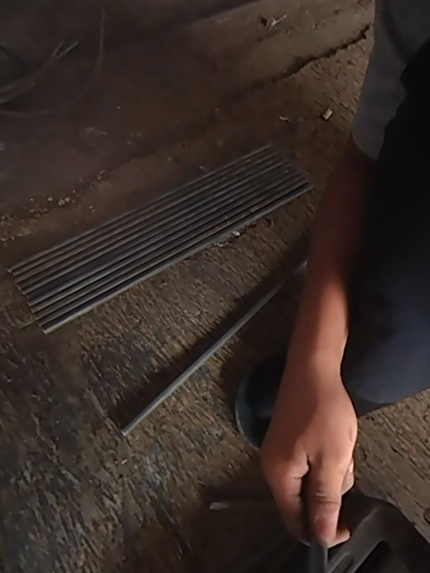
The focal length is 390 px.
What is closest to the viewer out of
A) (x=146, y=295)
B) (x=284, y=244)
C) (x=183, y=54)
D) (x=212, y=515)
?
(x=212, y=515)

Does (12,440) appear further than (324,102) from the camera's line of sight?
No

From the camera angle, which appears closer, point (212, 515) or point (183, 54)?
point (212, 515)

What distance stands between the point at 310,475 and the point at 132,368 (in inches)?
11.69

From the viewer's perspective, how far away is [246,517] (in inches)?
16.84

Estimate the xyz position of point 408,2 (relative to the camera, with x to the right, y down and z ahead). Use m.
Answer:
(0.127, -0.187, 0.254)

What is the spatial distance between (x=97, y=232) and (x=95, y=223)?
0.020 metres

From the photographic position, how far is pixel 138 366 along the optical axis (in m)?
0.510

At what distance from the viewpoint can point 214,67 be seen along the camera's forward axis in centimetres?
83.3

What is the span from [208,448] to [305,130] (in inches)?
24.53

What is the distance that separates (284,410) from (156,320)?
0.942 feet

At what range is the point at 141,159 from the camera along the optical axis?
717mm

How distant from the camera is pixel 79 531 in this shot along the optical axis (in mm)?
416

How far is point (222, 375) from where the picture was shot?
511 millimetres

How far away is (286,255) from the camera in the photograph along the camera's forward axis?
24.10 inches

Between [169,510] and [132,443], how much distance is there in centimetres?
8.4

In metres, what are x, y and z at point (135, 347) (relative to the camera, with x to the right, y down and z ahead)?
(-0.108, 0.082, 0.525)

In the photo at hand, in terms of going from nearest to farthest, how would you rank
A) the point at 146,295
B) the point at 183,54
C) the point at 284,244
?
the point at 146,295 → the point at 284,244 → the point at 183,54

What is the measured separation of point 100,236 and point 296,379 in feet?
1.355

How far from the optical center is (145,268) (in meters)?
0.579

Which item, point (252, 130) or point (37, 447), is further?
point (252, 130)

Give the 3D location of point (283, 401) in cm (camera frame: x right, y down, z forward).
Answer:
(5.3, 9.0, 30.2)

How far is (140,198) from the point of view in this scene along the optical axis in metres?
0.648
